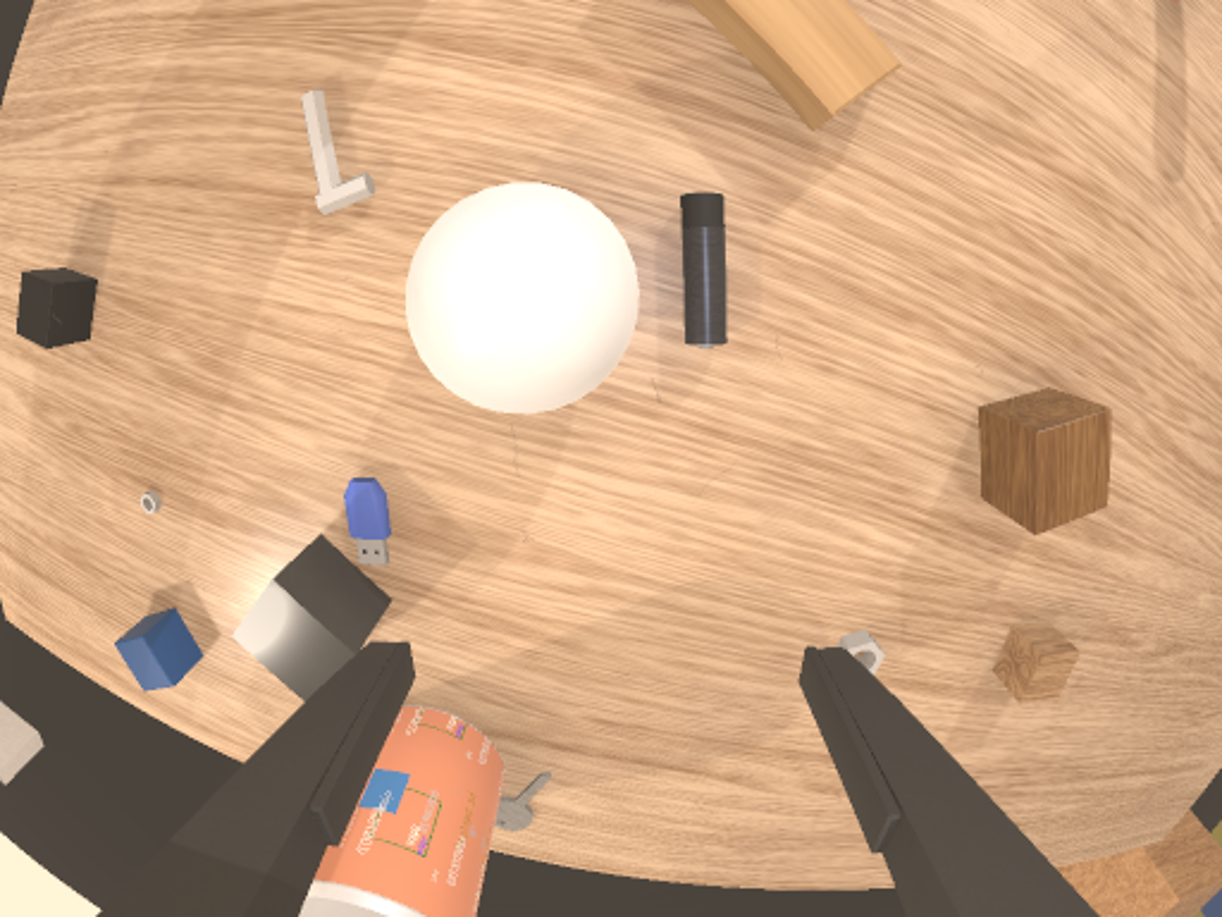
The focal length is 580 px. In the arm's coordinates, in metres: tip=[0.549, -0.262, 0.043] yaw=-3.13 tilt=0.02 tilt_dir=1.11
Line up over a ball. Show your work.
Ball: at (521, 297)
Going straight down, the gripper lands at: (613, 467)
Error right in the picture ~ -0.021 m
Error up in the picture ~ 0.061 m
Picture right, in the arm's axes = (cos(yaw), sin(yaw)) = (cos(-3.13), sin(-3.13)) = (-1.000, -0.012)
Picture up, in the arm's axes = (-sin(yaw), cos(yaw)) = (0.012, -1.000)
Move = error right * picture right + error up * picture up = -0.021 * (-1.000, -0.012) + 0.061 * (0.012, -1.000) = (0.022, -0.061) m
Target = tip + move = (0.549, -0.262) + (0.022, -0.061) = (0.571, -0.323) m
Distance to move = sqrt(0.022**2 + (-0.061)**2) = 0.065 m
Lined up to begin with (within 0.02 m)? 0.065 >= 0.02, so no
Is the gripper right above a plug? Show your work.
Plug: at (368, 519)
Going straight down, the gripper lands at: (613, 467)
Error right in the picture ~ -0.093 m
Error up in the picture ~ -0.020 m
Picture right, in the arm's axes = (cos(yaw), sin(yaw)) = (cos(-3.13), sin(-3.13)) = (-1.000, -0.012)
Picture up, in the arm's axes = (-sin(yaw), cos(yaw)) = (0.012, -1.000)
Move = error right * picture right + error up * picture up = -0.093 * (-1.000, -0.012) + (-0.020) * (0.012, -1.000) = (0.093, 0.021) m
Target = tip + move = (0.549, -0.262) + (0.093, 0.021) = (0.642, -0.241) m
Distance to move = sqrt(0.093**2 + 0.021**2) = 0.095 m
Lined up (within 0.02 m)? 0.095 >= 0.02, so no
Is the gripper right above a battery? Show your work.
Battery: at (705, 268)
Going straight down, the gripper lands at: (613, 467)
Error right in the picture ~ 0.029 m
Error up in the picture ~ 0.071 m
Picture right, in the arm's axes = (cos(yaw), sin(yaw)) = (cos(-3.13), sin(-3.13)) = (-1.000, -0.012)
Picture up, in the arm's axes = (-sin(yaw), cos(yaw)) = (0.012, -1.000)
Move = error right * picture right + error up * picture up = 0.029 * (-1.000, -0.012) + 0.071 * (0.012, -1.000) = (-0.028, -0.071) m
Target = tip + move = (0.549, -0.262) + (-0.028, -0.071) = (0.521, -0.333) m
Distance to move = sqrt((-0.028)**2 + (-0.071)**2) = 0.076 m
Lined up (within 0.02 m)? 0.076 >= 0.02, so no
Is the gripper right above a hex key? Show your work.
Hex key: at (325, 161)
Going straight down, the gripper lands at: (613, 467)
Error right in the picture ~ -0.103 m
Error up in the picture ~ 0.114 m
Picture right, in the arm's axes = (cos(yaw), sin(yaw)) = (cos(-3.13), sin(-3.13)) = (-1.000, -0.012)
Picture up, in the arm's axes = (-sin(yaw), cos(yaw)) = (0.012, -1.000)
Move = error right * picture right + error up * picture up = -0.103 * (-1.000, -0.012) + 0.114 * (0.012, -1.000) = (0.104, -0.113) m
Target = tip + move = (0.549, -0.262) + (0.104, -0.113) = (0.653, -0.375) m
Distance to move = sqrt(0.104**2 + (-0.113)**2) = 0.154 m
Lined up (within 0.02 m)? 0.154 >= 0.02, so no
